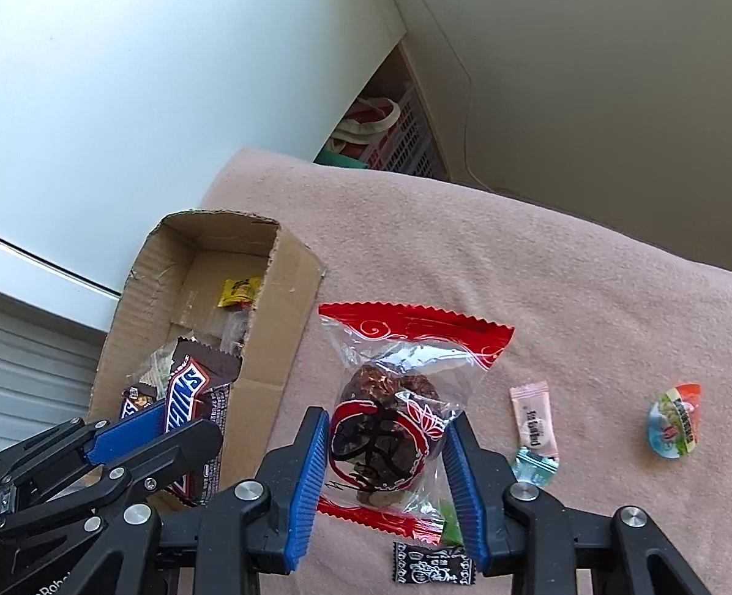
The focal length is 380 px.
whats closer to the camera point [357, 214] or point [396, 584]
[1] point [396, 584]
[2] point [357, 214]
[1] point [396, 584]
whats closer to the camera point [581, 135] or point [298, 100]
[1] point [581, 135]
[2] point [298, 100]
[2] point [298, 100]
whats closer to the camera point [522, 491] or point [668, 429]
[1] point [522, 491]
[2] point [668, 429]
[1] point [522, 491]
